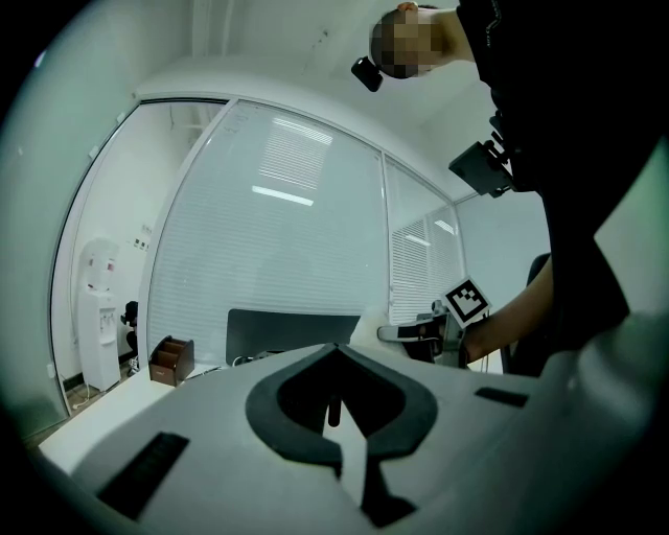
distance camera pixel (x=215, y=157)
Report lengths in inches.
It's 23.6 inches away.
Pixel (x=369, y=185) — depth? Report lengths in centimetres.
That's 103.8 centimetres.
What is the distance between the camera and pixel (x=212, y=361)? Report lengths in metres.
About 0.493 metres.
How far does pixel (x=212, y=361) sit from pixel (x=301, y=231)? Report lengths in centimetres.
Close to 71.0 centimetres.
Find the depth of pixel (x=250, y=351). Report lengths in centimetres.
54.1 centimetres from the camera.
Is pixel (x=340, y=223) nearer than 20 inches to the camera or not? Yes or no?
No
